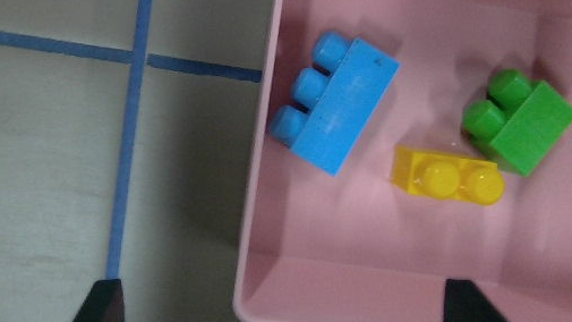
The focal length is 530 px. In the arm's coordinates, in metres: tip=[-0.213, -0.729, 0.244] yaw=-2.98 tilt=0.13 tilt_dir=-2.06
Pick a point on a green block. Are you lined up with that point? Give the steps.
Green block: pixel (517, 126)
Spot straight below the gripper: (250, 194)
Offset right in the image ≈ 0.199 m
Offset up in the image ≈ 0.030 m
Image right, in the arm's axes = (cos(yaw), sin(yaw)) = (cos(-2.98), sin(-2.98)) = (-0.987, -0.161)
Image up, in the arm's axes = (-sin(yaw), cos(yaw)) = (0.161, -0.987)
Move = offset right × image right + offset up × image up = 0.199 × (-0.987, -0.161) + 0.030 × (0.161, -0.987) = (-0.192, -0.062) m
Goal = tip + move = (-0.213, -0.729) + (-0.192, -0.062) = (-0.405, -0.791) m
Length of the move = √((-0.192)² + (-0.062)²) = 0.202 m
Lined up (within 0.02 m)? 0.202 ≥ 0.02, so no
